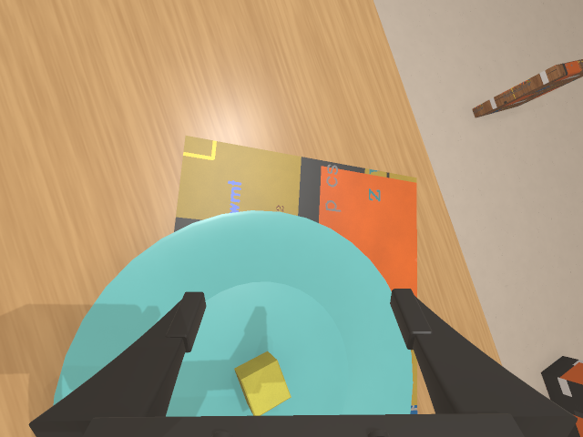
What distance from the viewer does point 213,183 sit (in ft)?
0.873

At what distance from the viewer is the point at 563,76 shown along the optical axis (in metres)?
1.236

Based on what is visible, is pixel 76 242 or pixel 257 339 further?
pixel 257 339

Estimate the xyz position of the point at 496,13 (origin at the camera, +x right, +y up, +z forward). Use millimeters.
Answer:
(1073, 1073, 1708)

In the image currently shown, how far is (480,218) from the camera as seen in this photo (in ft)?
4.845

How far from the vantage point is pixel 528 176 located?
1622 mm

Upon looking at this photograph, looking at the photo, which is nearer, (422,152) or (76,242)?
(76,242)

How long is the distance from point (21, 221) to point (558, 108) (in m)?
2.333

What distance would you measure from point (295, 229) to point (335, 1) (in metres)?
0.243

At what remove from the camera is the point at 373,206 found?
12.38 inches

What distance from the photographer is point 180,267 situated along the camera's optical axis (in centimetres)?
23.8

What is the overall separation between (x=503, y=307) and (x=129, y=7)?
169.5cm

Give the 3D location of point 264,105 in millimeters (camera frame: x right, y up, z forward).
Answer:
(-24, 101, 291)

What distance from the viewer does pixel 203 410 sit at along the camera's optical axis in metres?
0.238

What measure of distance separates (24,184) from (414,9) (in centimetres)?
176.7

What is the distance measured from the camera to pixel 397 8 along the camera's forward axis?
1478 millimetres

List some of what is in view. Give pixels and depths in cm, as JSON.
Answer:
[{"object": "plate", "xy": [255, 312], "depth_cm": 26.0}, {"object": "block", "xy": [262, 383], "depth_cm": 22.7}]

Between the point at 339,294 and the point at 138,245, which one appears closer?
the point at 138,245
